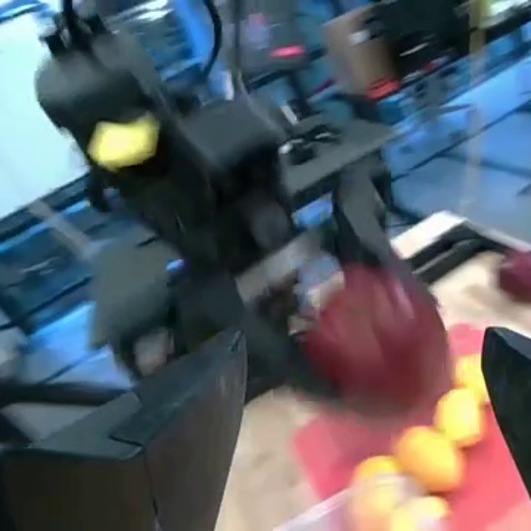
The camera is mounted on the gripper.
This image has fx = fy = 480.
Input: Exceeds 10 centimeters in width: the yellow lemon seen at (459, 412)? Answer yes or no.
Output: No.
